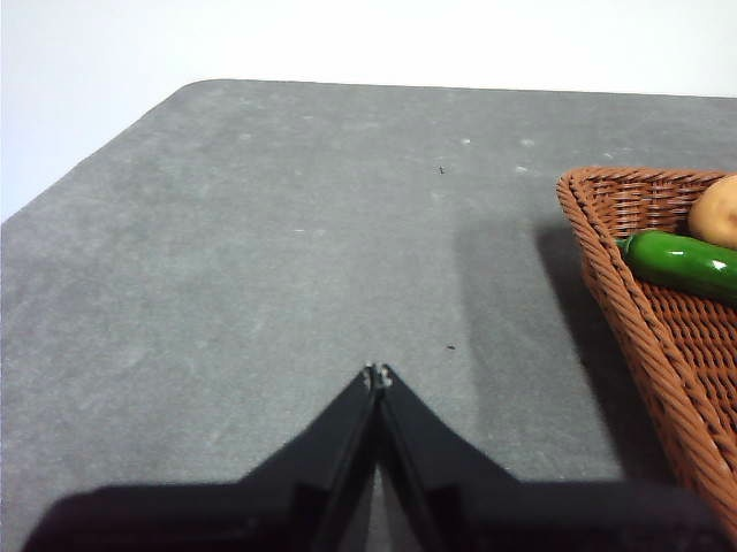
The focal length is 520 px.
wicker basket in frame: true
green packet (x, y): not visible
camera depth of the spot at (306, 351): 29.9 centimeters
